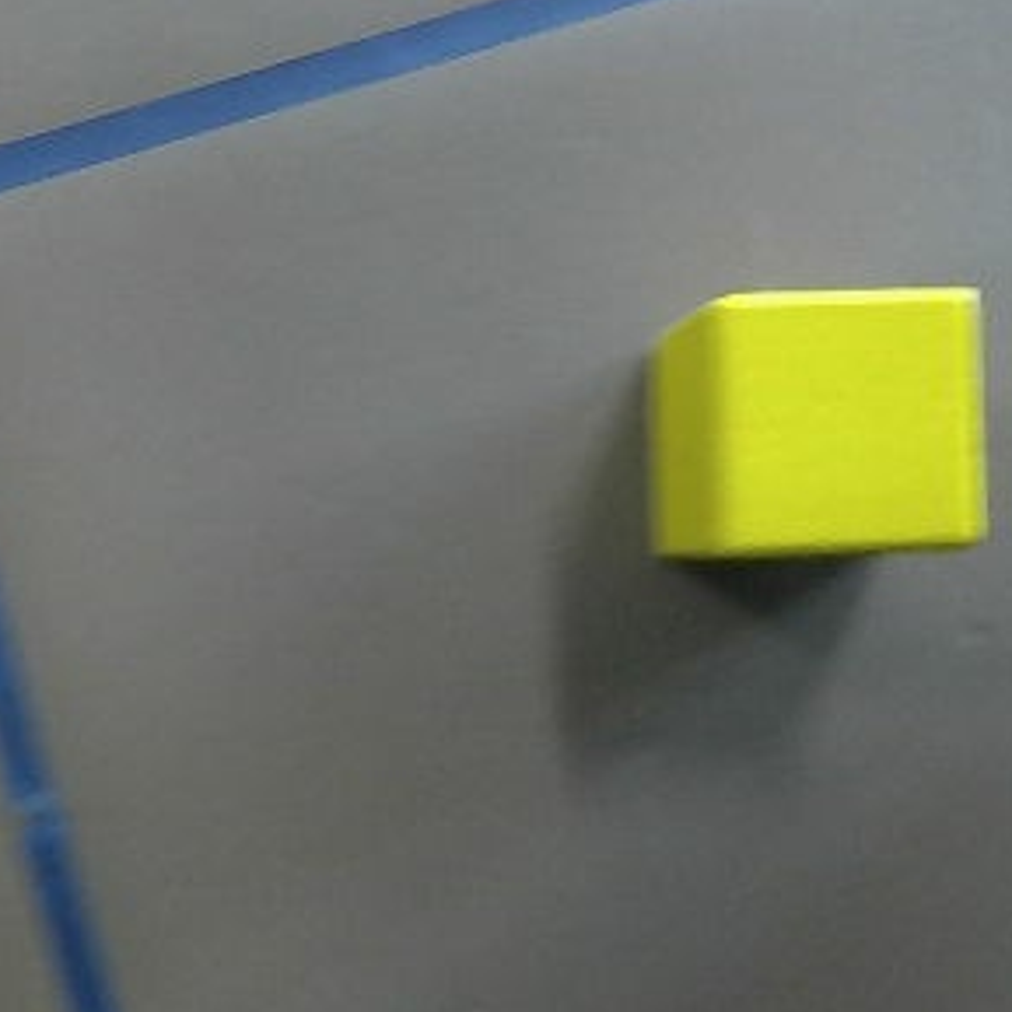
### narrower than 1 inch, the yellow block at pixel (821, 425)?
no

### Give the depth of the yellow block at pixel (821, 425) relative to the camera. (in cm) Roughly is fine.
~31 centimeters

